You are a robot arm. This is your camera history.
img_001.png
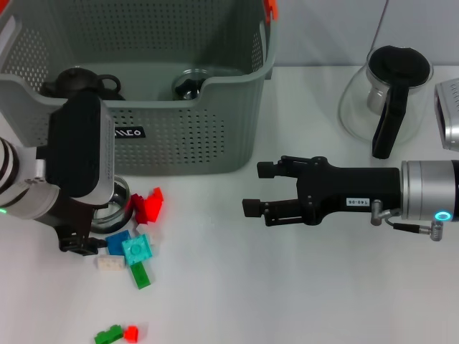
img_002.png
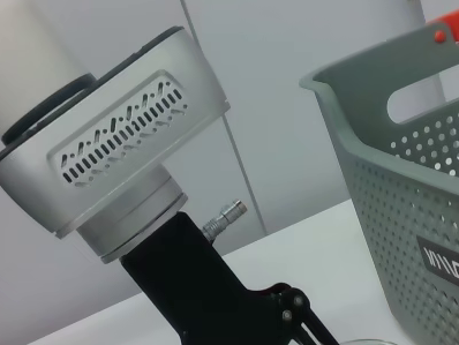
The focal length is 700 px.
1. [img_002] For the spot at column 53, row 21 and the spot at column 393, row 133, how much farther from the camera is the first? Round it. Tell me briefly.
Something like 18 cm.
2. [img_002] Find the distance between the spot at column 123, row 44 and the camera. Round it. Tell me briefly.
Roughly 73 cm.
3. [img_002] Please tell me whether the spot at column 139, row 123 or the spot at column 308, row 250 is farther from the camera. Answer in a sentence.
The spot at column 308, row 250 lies farther out.
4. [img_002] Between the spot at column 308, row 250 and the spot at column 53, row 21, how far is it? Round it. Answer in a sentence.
It's about 34 cm.
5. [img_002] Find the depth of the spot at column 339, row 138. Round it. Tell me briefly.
Close to 43 cm.
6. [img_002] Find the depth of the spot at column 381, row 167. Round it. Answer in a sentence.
The camera is 38 cm from the spot at column 381, row 167.
